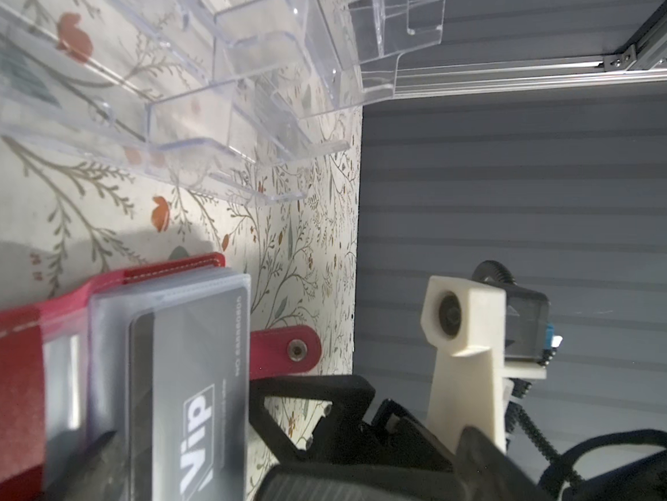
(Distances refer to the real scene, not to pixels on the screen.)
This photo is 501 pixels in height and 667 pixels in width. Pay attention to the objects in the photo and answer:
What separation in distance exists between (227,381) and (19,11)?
0.112 meters

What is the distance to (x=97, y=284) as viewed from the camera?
0.093 meters

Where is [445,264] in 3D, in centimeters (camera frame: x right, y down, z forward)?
(19.2, 2.1, 71.8)

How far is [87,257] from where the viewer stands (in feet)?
0.319

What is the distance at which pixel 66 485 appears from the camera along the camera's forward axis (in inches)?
2.85

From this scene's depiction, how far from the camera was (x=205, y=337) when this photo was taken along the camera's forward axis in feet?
0.390

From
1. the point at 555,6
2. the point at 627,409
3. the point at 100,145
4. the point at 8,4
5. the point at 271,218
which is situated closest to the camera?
the point at 8,4

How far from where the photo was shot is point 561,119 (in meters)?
0.704

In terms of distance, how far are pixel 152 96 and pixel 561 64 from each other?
0.763m

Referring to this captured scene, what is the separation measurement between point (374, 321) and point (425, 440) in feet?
1.812

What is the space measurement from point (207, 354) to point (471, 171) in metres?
0.685

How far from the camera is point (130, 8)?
0.105 metres

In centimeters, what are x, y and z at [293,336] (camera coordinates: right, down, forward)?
(-2.0, 3.7, 18.2)

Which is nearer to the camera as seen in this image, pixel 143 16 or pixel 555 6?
pixel 143 16

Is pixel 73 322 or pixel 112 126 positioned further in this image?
pixel 112 126

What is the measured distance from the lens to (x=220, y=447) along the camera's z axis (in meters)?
0.129

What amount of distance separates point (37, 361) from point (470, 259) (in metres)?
0.705

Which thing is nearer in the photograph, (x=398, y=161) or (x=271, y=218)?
(x=271, y=218)

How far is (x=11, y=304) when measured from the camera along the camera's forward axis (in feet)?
0.253

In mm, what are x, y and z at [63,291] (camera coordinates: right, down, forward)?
(-68, 10, 90)

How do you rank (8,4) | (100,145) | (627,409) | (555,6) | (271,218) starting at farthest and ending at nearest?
(627,409) > (555,6) > (271,218) > (100,145) > (8,4)

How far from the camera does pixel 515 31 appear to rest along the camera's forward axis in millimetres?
627
